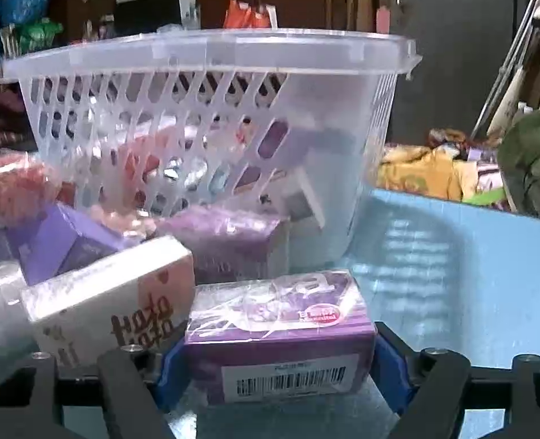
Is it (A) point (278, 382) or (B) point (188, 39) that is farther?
(B) point (188, 39)

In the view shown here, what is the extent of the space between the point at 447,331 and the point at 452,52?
2.56m

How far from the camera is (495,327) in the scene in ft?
0.64

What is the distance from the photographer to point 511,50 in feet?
4.97

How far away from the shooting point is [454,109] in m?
2.41

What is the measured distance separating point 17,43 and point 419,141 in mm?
2946

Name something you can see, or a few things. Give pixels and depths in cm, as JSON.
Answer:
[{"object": "white carton", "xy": [118, 297], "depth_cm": 15.0}, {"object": "table", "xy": [488, 276], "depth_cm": 23.7}, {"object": "purple box", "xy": [281, 337], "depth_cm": 11.4}]

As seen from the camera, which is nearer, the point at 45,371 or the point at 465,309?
the point at 45,371

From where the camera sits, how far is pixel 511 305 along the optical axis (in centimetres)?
21.0

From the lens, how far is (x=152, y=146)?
0.774 ft

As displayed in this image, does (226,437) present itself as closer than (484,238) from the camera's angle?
Yes

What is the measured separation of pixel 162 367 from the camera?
100 mm

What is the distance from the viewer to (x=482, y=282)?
231 mm

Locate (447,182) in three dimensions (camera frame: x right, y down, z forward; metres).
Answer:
(0.394, -0.083, 0.888)

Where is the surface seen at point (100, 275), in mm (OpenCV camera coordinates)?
(-65, 21, 153)

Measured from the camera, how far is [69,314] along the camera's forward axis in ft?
0.45

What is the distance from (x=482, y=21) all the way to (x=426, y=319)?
2.60 metres

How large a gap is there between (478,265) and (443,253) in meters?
0.03
